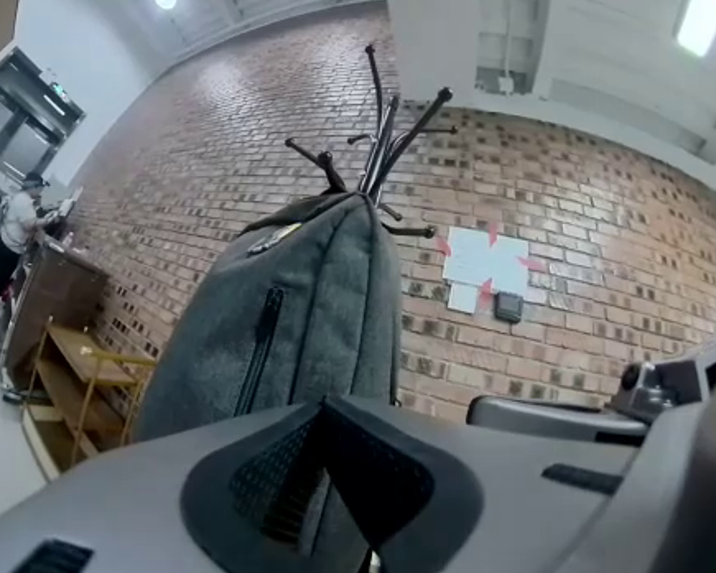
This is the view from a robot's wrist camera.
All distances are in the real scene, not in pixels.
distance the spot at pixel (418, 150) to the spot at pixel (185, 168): 58 inches
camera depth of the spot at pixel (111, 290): 41 inches
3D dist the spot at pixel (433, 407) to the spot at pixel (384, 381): 24 inches
